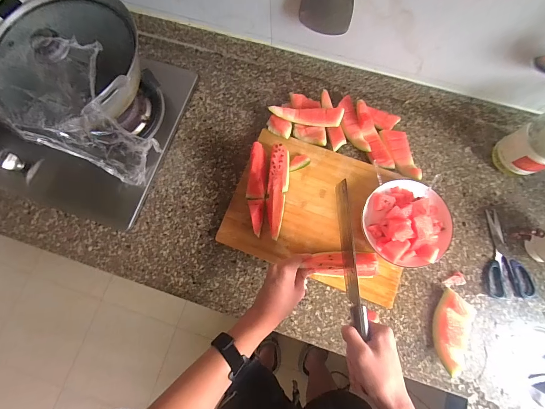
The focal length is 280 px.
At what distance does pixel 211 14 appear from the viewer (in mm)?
637

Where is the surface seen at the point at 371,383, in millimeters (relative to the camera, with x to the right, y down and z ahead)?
(123, 222, 349)

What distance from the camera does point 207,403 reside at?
36.3 cm

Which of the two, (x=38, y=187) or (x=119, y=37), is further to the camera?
(x=38, y=187)

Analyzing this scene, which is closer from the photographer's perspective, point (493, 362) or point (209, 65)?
point (209, 65)

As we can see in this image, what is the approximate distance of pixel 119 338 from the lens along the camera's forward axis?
1.32 m

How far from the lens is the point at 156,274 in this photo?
1.927ft

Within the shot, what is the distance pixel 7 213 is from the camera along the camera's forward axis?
63.2cm

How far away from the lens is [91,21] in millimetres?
522

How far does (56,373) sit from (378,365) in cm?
155.4

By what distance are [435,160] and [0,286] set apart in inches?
76.03

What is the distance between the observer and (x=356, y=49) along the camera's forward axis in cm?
59.5

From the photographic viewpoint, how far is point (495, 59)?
0.53 m

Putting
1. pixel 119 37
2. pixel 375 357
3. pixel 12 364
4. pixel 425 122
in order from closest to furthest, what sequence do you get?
pixel 375 357, pixel 119 37, pixel 425 122, pixel 12 364

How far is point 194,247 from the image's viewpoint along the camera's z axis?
601 mm

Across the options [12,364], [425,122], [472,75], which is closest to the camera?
[472,75]

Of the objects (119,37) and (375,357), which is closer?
(375,357)

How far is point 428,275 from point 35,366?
65.73 inches

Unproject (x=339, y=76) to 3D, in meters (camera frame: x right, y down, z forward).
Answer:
(0.158, -0.301, 0.661)

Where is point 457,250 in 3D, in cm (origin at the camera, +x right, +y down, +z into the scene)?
(39.0, 9.6, 59.2)

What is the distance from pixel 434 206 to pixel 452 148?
0.17m

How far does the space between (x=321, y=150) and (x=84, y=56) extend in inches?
18.76

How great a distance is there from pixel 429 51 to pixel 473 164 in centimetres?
26.5
